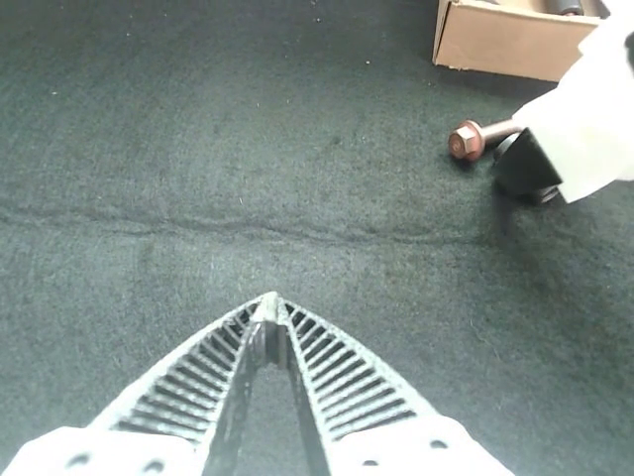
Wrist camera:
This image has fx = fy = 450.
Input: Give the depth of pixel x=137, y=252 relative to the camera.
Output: approximately 20.5 cm
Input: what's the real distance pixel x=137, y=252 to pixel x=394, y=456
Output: approximately 16.4 cm
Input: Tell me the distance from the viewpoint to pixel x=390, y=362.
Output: approximately 18.3 cm
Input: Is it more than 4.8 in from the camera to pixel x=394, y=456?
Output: no
